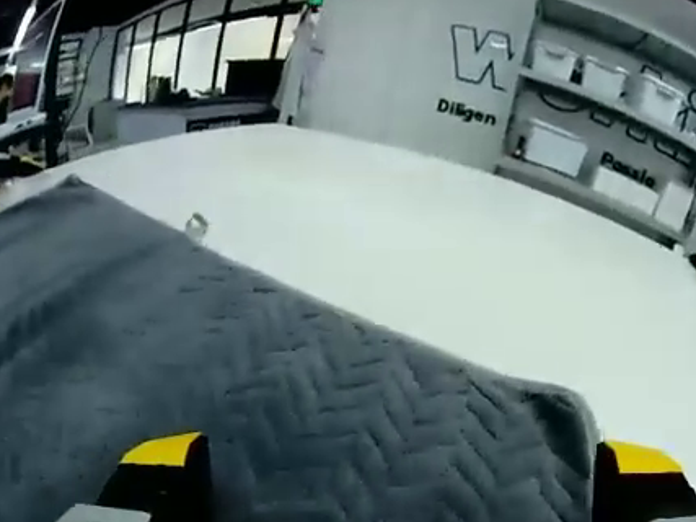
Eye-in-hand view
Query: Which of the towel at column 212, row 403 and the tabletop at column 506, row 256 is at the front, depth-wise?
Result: towel
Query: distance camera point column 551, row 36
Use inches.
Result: 69.5
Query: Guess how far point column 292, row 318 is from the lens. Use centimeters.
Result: 21.8
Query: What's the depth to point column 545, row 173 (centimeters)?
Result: 176.1
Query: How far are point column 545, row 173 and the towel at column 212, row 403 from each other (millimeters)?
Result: 2107
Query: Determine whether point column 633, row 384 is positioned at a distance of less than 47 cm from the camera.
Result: Yes.
